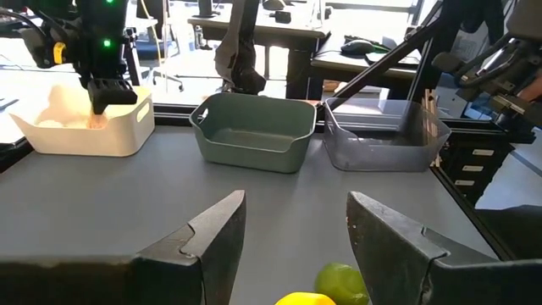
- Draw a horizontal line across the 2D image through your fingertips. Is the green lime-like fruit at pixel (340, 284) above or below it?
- below
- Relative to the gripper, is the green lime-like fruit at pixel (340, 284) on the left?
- nope
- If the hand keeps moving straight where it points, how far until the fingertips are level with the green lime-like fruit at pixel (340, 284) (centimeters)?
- 10.6 cm
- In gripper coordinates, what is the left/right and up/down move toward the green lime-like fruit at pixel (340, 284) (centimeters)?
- 5.3 cm right, 14.8 cm down
